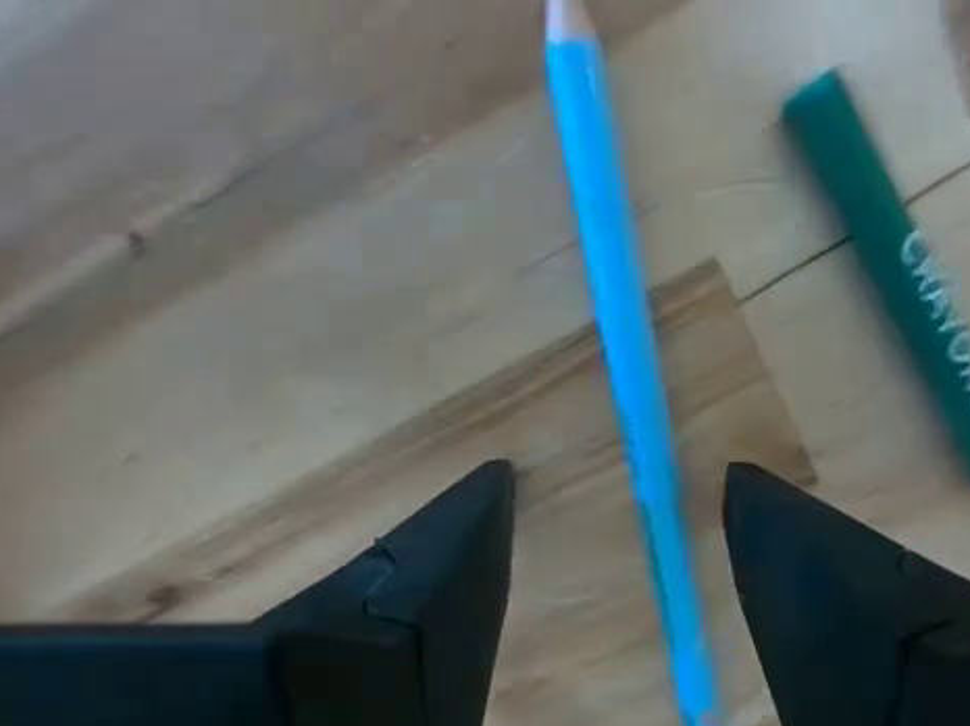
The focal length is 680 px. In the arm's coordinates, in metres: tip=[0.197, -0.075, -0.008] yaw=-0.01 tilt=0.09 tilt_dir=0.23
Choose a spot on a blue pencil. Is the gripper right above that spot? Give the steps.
Blue pencil: pixel (621, 375)
Going straight down, the gripper lands at: (628, 497)
Gap right in the picture ≈ -0.002 m
Gap up in the picture ≈ 0.023 m
Picture right, in the arm's axes = (cos(yaw), sin(yaw)) = (cos(-0.01), sin(-0.01)) = (1.000, -0.010)
Picture up, in the arm's axes = (-sin(yaw), cos(yaw)) = (0.010, 1.000)
Move = gap right × picture right + gap up × picture up = -0.002 × (1.000, -0.010) + 0.023 × (0.010, 1.000) = (-0.002, 0.023) m
Goal = tip + move = (0.197, -0.075) + (-0.002, 0.023) = (0.195, -0.052) m
Length of the move = √((-0.002)² + 0.023²) = 0.023 m
Lined up (within 0.02 m)? 0.023 ≥ 0.02, so no
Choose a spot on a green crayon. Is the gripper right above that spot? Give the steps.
Green crayon: pixel (919, 313)
Going straight down, the gripper lands at: (628, 497)
Gap right in the picture ≈ 0.040 m
Gap up in the picture ≈ 0.031 m
Picture right, in the arm's axes = (cos(yaw), sin(yaw)) = (cos(-0.01), sin(-0.01)) = (1.000, -0.010)
Picture up, in the arm's axes = (-sin(yaw), cos(yaw)) = (0.010, 1.000)
Move = gap right × picture right + gap up × picture up = 0.040 × (1.000, -0.010) + 0.031 × (0.010, 1.000) = (0.040, 0.031) m
Goal = tip + move = (0.197, -0.075) + (0.040, 0.031) = (0.237, -0.044) m
Length of the move = √(0.040² + 0.031²) = 0.051 m
Lined up (within 0.02 m)? 0.051 ≥ 0.02, so no
